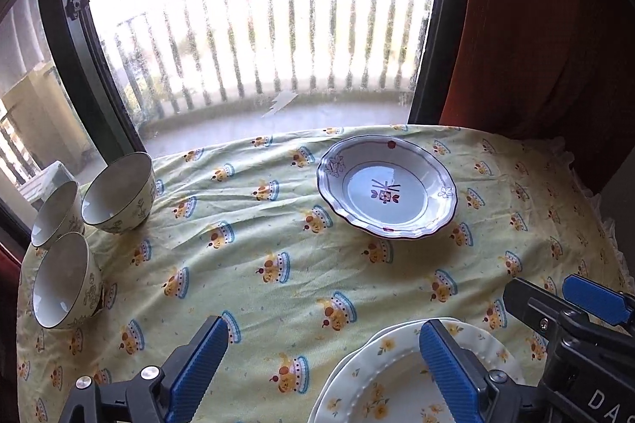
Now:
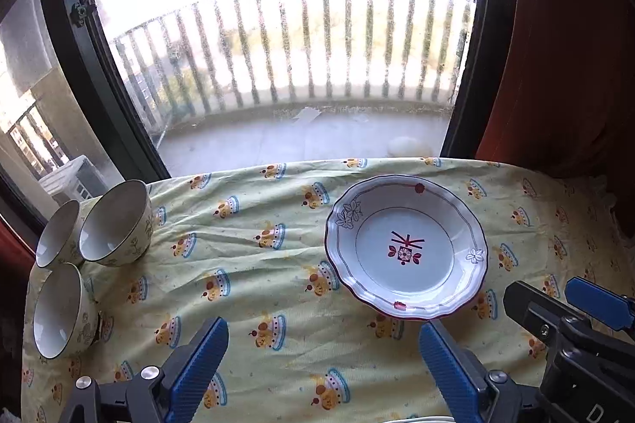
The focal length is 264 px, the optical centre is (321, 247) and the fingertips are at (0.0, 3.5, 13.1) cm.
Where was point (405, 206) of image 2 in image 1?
[380, 160]
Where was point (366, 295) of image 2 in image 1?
[359, 222]
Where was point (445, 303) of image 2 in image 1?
[426, 226]
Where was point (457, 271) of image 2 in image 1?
[432, 204]
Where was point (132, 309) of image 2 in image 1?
[136, 271]
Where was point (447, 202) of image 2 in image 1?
[416, 154]
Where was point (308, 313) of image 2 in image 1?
[308, 248]
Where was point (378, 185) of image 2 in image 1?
[355, 144]
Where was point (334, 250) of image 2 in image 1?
[326, 191]
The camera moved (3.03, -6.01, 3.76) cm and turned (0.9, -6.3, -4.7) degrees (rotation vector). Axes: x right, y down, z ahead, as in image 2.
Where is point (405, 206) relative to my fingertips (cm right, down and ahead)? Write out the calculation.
Match in image 1: (380, 160)
Lens distortion: too large to triangulate
Depth by eye ≈ 30.7 cm
Right of the camera ≈ 10.2 cm
Down from the camera ≈ -4.9 cm
From the fingertips = (right, down, depth) − fingertips = (10.2, -4.9, 30.7) − (0.0, 3.5, 13.1) = (10.2, -8.4, 17.6) cm
Is that point where the fingertips would close? no
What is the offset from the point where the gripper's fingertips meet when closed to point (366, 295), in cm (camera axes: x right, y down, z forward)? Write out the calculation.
Match in image 1: (359, 222)
Lens distortion: small
Corrected for the turn = (359, 222) rotated by (-0.9, 6.3, 4.7) degrees = (391, 230)
Disparity in y = 230 − 295 = -65 px
Pixels from centre = 230 − 247 = -17 px
Depth = (focal length × move down − pixels from centre × move ahead) ÷ disparity = (264 × (-6.01) − (-17) × 3.76) ÷ (-65) = (-1586.64 − (-63.92)) ÷ (-65) = -1522.72 ÷ (-65) = 23.4 cm
Right of the camera ≈ 4.1 cm
Down from the camera ≈ 4.4 cm
From the fingertips = (right, down, depth) − fingertips = (4.1, 4.4, 23.4) − (0.0, 3.5, 13.1) = (4.1, 0.9, 10.3) cm
Is that point where the fingertips would close? no
